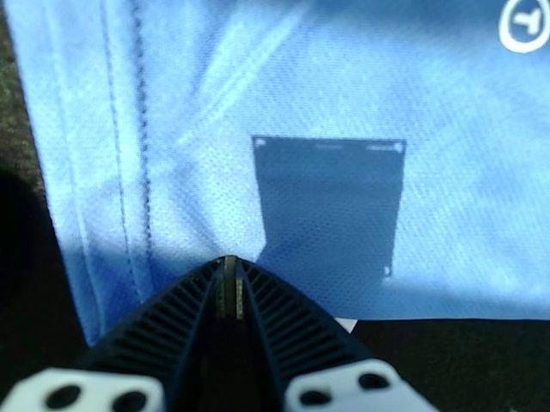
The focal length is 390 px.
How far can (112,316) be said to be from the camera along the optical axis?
12.7 centimetres

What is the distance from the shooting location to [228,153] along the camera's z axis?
125mm

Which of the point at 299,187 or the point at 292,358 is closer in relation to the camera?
the point at 292,358

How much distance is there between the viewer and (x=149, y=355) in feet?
0.270

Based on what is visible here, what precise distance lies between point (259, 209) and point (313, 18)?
60mm

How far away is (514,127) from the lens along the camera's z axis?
4.71 inches

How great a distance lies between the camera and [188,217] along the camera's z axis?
0.128 metres

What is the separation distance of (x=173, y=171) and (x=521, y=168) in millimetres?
110

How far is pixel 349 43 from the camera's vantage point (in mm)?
117

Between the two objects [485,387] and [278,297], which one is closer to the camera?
[278,297]

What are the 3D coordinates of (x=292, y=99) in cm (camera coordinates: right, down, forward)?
(0.8, -3.2, 12.2)

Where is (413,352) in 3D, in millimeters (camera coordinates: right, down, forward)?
(55, 56, 146)

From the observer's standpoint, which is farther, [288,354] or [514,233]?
[514,233]

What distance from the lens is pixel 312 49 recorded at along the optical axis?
0.117m

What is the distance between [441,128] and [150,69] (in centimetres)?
8.8

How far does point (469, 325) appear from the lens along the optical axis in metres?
0.142

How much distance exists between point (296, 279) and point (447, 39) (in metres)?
0.085

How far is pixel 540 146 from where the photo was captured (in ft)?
0.399

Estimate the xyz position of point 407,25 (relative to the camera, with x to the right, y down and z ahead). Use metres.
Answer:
(0.041, -0.051, 0.113)

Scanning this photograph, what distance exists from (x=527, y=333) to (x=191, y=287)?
0.408 ft

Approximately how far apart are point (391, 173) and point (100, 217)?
94 mm
